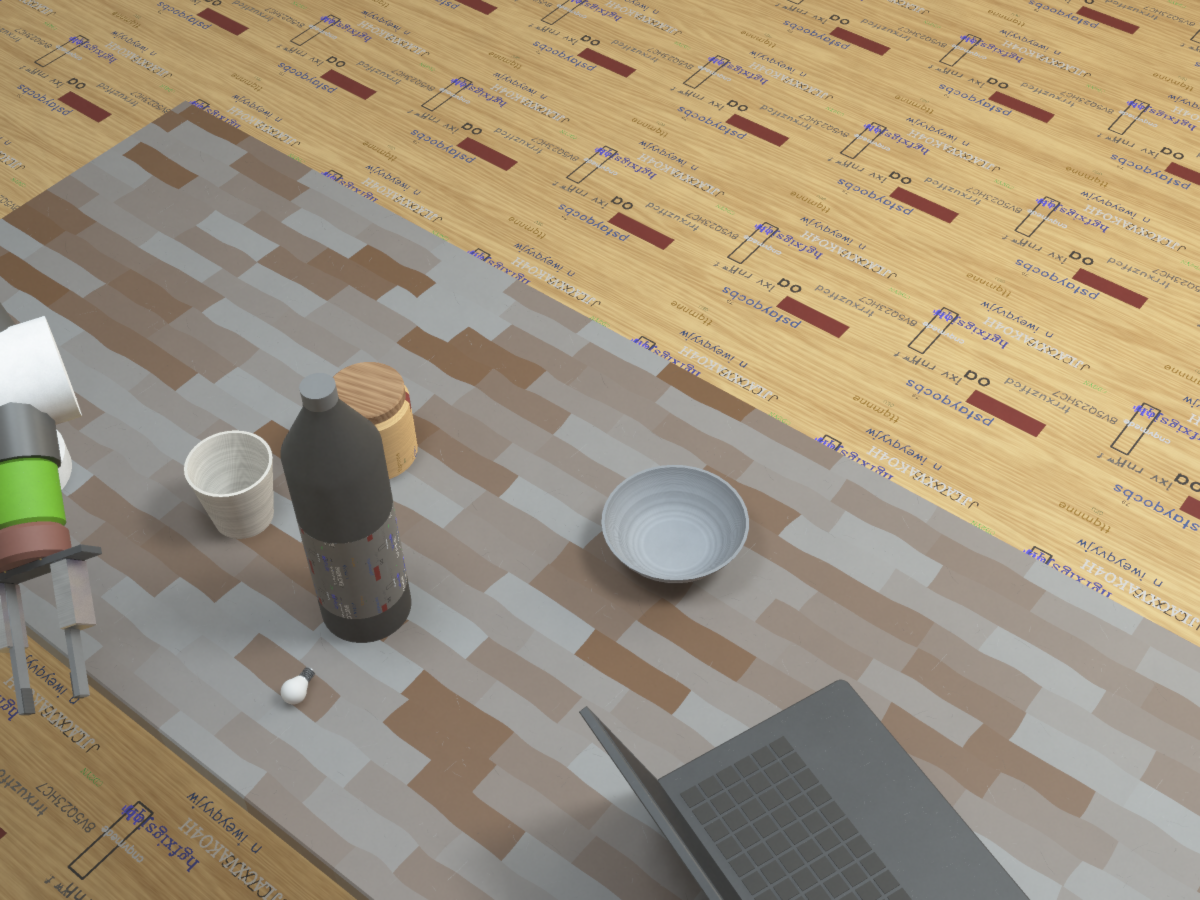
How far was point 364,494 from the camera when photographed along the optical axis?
4.427ft

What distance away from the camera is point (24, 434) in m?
1.194

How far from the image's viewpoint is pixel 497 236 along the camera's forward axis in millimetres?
2970

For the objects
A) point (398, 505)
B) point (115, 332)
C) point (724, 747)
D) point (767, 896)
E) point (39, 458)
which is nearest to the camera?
point (39, 458)

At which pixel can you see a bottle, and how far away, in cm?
[346, 515], 135.6 cm

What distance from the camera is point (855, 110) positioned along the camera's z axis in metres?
3.207

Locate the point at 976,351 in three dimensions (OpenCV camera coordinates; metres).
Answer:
(0.660, -0.173, 2.745)

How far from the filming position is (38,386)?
1.201 metres

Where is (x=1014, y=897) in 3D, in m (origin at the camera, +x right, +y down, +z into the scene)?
(0.345, 0.373, 1.305)

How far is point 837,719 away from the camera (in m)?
1.421

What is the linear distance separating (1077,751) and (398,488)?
2.341ft

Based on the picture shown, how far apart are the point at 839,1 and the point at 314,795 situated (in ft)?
8.437

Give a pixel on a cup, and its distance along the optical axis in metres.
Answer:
[233, 473], 1.603 metres

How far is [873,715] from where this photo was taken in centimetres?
142.3

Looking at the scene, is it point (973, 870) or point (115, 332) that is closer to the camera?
point (973, 870)

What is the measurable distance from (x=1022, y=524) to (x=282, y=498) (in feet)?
4.353

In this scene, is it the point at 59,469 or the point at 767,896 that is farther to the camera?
the point at 59,469

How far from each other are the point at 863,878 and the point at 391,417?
637 mm

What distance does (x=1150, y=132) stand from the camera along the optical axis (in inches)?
123.68
